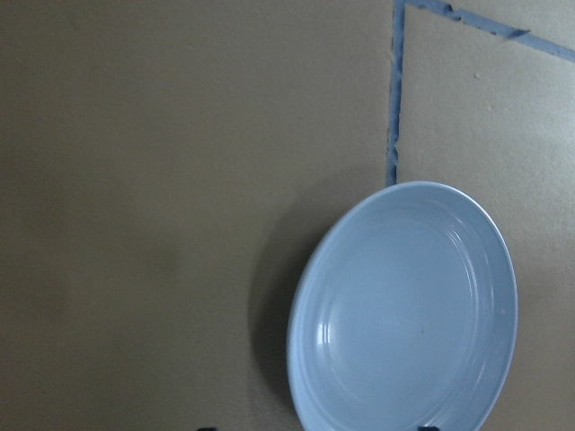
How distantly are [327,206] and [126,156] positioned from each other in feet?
0.412

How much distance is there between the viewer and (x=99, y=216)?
0.212m

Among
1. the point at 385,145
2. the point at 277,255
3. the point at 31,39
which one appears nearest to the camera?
the point at 31,39

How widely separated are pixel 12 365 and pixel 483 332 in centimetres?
31.4

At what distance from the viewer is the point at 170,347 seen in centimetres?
23.2

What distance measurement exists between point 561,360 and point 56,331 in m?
0.430

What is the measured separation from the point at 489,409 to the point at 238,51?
1.023 feet

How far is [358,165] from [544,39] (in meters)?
0.226

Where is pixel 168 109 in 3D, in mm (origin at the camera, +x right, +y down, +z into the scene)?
(-64, -58, 224)

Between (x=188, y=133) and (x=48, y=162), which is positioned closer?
(x=48, y=162)

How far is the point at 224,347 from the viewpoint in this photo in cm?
24.6

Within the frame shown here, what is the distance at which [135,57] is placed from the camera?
21.5 cm

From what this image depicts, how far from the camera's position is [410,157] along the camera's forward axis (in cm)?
30.2

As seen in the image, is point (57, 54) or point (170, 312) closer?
point (57, 54)

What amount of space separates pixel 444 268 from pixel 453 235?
26 mm

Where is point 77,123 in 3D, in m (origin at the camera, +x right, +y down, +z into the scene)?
(-0.103, -0.046, 0.205)

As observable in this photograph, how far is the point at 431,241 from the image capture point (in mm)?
305

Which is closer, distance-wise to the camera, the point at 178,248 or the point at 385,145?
the point at 178,248

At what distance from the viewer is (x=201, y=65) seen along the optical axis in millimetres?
230

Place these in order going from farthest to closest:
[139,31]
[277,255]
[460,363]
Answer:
[460,363], [277,255], [139,31]

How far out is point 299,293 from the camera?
0.238 meters

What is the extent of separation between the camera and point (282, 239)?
259 mm

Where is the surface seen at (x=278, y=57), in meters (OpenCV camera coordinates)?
(-0.005, -0.096, 0.250)
